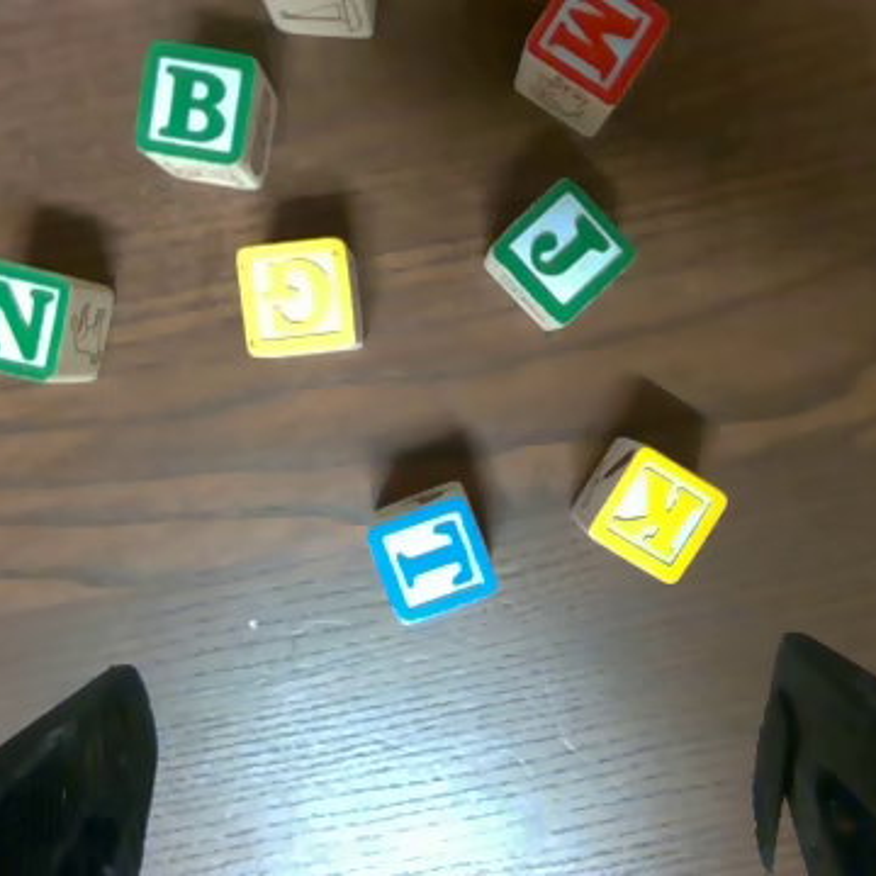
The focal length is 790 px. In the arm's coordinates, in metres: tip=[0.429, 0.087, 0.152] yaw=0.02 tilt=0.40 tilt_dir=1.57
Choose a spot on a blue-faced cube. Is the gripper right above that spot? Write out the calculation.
Blue-faced cube: at (429, 543)
Spot straight below the gripper: (439, 546)
Gap right in the picture ≈ -0.003 m
Gap up in the picture ≈ 0.001 m
Picture right, in the arm's axes = (cos(yaw), sin(yaw)) = (cos(0.02), sin(0.02)) = (1.000, 0.020)
Picture up, in the arm's axes = (-sin(yaw), cos(yaw)) = (-0.020, 1.000)
Move = gap right × picture right + gap up × picture up = -0.003 × (1.000, 0.020) + 0.001 × (-0.020, 1.000) = (-0.003, 0.001) m
New position = tip + move = (0.429, 0.087) + (-0.003, 0.001) = (0.426, 0.088) m
Length of the move = √((-0.003)² + 0.001²) = 0.003 m
Lined up (within 0.02 m)? 0.003 < 0.02, so yes
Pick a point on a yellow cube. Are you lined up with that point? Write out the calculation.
Yellow cube: at (293, 276)
Spot straight below the gripper: (439, 546)
Gap right in the picture ≈ -0.041 m
Gap up in the picture ≈ 0.075 m
Picture right, in the arm's axes = (cos(yaw), sin(yaw)) = (cos(0.02), sin(0.02)) = (1.000, 0.020)
Picture up, in the arm's axes = (-sin(yaw), cos(yaw)) = (-0.020, 1.000)
Move = gap right × picture right + gap up × picture up = -0.041 × (1.000, 0.020) + 0.075 × (-0.020, 1.000) = (-0.043, 0.074) m
New position = tip + move = (0.429, 0.087) + (-0.043, 0.074) = (0.386, 0.161) m
Length of the move = √((-0.043)² + 0.074²) = 0.086 m
Lined up (within 0.02 m)? 0.086 ≥ 0.02, so no
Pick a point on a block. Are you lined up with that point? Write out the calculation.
Block: at (208, 96)
Spot straight below the gripper: (439, 546)
Gap right in the picture ≈ -0.063 m
Gap up in the picture ≈ 0.123 m
Picture right, in the arm's axes = (cos(yaw), sin(yaw)) = (cos(0.02), sin(0.02)) = (1.000, 0.020)
Picture up, in the arm's axes = (-sin(yaw), cos(yaw)) = (-0.020, 1.000)
Move = gap right × picture right + gap up × picture up = -0.063 × (1.000, 0.020) + 0.123 × (-0.020, 1.000) = (-0.065, 0.122) m
New position = tip + move = (0.429, 0.087) + (-0.065, 0.122) = (0.364, 0.209) m
Length of the move = √((-0.065)² + 0.122²) = 0.138 m
Lined up (within 0.02 m)? 0.138 ≥ 0.02, so no
